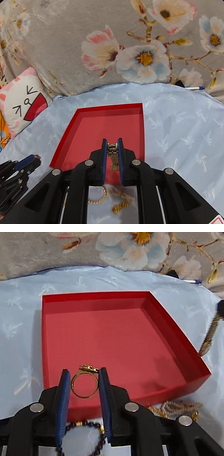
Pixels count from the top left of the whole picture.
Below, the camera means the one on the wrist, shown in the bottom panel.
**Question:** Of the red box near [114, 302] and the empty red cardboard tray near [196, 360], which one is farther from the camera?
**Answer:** red box

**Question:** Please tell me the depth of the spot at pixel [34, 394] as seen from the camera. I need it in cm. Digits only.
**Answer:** 23.0

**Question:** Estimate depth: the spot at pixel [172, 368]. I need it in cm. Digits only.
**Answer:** 31.1

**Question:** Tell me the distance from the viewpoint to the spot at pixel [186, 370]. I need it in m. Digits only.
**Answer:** 0.303

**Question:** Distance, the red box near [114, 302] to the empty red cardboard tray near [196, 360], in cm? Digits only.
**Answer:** 21.4

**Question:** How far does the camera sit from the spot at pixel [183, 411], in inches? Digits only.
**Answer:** 9.6

